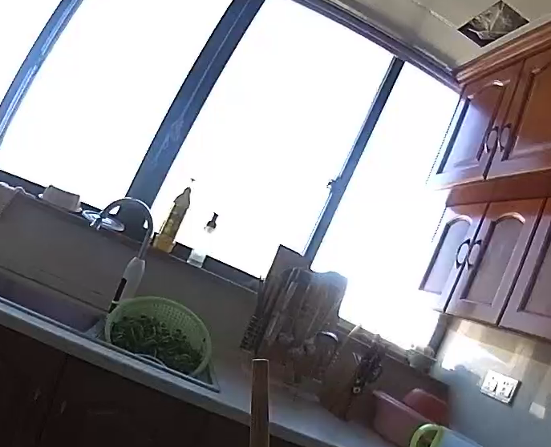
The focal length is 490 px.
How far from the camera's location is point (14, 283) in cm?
136.3

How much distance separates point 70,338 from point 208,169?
961 millimetres

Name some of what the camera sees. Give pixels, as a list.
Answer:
- long wooden utensil handle [257,426]

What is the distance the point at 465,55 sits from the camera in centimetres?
186.2

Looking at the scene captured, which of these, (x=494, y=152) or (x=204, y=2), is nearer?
(x=494, y=152)

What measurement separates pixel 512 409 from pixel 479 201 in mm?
717

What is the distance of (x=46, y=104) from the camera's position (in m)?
1.747

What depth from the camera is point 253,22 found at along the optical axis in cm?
192.4

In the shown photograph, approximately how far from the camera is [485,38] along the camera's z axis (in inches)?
65.80

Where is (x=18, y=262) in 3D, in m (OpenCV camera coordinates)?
(-0.840, 0.086, 1.475)

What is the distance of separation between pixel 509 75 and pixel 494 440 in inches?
49.88

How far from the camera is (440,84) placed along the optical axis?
2.051 metres

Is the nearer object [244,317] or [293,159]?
[244,317]

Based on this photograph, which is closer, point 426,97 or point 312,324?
point 312,324

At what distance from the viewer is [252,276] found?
1.771 meters

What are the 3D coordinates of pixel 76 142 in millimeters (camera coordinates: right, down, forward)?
(-734, -339, 1757)

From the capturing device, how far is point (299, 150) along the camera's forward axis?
1916 mm

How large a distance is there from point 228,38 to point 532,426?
68.77 inches
